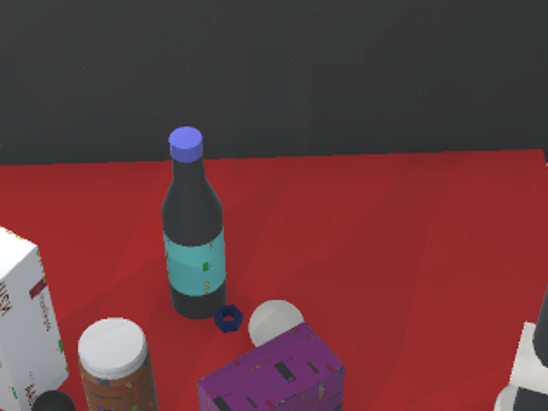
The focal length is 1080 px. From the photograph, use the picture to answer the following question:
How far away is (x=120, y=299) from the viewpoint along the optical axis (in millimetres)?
1160

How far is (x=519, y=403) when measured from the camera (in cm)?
99.7

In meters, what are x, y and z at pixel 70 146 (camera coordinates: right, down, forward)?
(-0.242, -0.070, 1.287)

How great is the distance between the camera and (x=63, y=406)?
1019mm

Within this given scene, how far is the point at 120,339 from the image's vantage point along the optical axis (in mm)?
943

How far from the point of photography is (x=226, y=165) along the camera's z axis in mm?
1303

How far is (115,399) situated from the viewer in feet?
3.106

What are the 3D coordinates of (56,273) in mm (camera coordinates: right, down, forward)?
(-239, 74, 1185)

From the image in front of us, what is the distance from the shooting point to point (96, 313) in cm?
114.6

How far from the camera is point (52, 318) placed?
101.8cm

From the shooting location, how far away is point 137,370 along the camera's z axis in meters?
0.940
